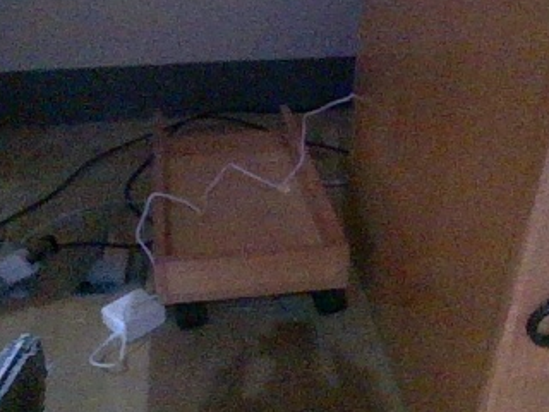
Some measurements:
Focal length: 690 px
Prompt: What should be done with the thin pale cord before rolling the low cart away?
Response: Lift it clear so it doesn't snag.

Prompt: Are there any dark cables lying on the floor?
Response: Yes, dark cables are lying on the floor.

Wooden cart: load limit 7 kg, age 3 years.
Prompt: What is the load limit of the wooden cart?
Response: The load limit of the wooden cart is 7 kg.

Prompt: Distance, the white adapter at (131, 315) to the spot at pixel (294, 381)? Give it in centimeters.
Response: ~23.2 centimeters

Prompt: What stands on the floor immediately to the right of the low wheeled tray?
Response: A large wooden panel, like the side of a piece of furniture, stands to its right.

